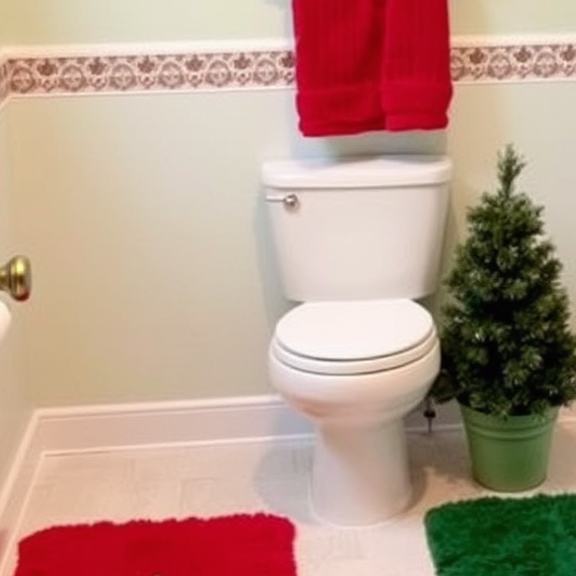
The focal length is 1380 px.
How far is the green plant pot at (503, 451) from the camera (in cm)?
314.8
